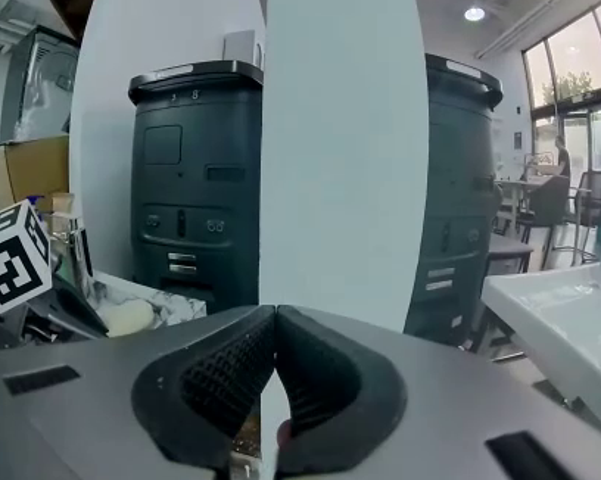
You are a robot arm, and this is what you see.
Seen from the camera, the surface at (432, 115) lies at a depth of 49.4 centimeters.
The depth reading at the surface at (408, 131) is 23.7 centimeters.
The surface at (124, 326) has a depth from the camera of 25.3 centimeters.
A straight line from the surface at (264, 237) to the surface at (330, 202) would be 9.8 centimeters long.
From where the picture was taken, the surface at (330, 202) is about 27.1 centimeters away.
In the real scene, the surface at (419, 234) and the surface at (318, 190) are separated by 14.1 centimeters, point to point.
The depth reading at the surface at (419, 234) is 27.3 centimeters.
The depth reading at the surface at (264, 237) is 29.3 centimeters.
